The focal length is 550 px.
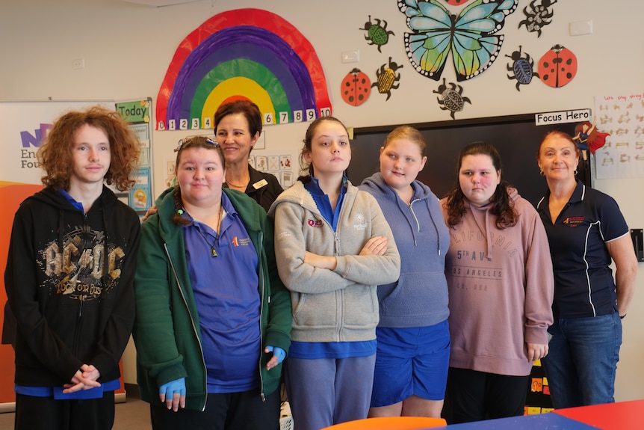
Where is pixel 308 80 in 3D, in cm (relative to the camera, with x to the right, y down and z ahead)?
(-9, -92, 378)

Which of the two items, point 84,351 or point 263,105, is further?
point 263,105

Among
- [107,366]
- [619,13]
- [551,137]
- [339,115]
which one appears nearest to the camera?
[107,366]

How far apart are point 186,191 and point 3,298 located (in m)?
2.72

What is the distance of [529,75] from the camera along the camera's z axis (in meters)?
3.27

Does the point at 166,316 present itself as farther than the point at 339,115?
No

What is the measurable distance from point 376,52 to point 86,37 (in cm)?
240

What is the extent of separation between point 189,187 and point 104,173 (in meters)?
0.30

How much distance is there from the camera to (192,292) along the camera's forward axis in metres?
1.78

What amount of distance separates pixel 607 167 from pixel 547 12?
0.96 metres

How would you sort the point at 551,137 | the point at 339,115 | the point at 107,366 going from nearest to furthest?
the point at 107,366, the point at 551,137, the point at 339,115

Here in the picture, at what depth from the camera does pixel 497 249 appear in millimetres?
2209

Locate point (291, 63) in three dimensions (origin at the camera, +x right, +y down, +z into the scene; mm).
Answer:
(-210, -1049, 3838)

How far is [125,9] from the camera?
4.29 meters

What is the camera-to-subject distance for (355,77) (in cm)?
366

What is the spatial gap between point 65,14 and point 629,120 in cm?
417

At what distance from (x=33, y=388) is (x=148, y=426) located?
213 centimetres

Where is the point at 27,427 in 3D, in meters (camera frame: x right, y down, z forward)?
(-0.91, 0.66, 1.71)

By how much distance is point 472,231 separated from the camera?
229 cm

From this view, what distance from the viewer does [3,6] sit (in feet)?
14.9

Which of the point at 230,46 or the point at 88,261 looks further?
the point at 230,46

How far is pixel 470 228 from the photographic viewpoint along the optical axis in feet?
7.54

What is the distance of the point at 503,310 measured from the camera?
2.16m
